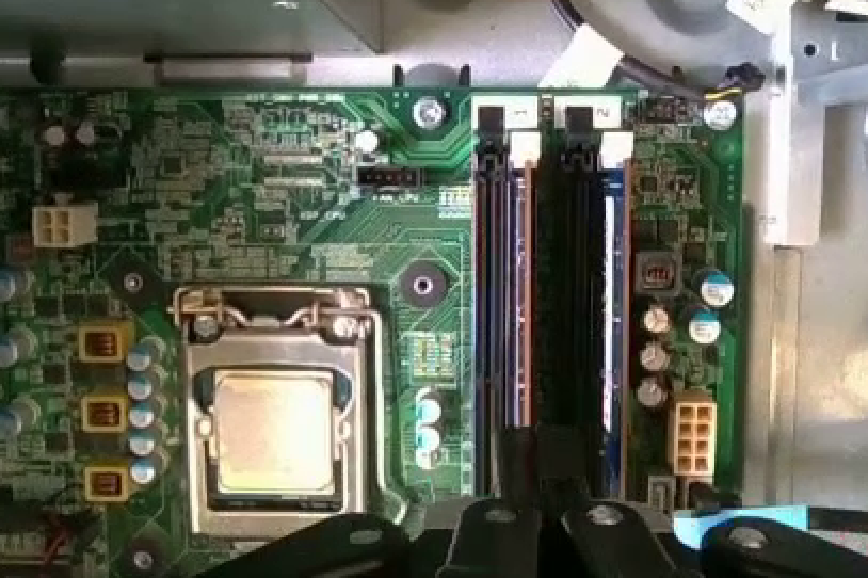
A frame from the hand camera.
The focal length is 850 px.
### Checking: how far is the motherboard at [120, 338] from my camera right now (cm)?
21.2 cm.

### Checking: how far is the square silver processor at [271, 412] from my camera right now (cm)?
21.5 cm.

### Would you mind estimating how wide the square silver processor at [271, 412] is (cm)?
3.1 cm.

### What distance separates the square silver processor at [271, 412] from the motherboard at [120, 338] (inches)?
1.7 in.

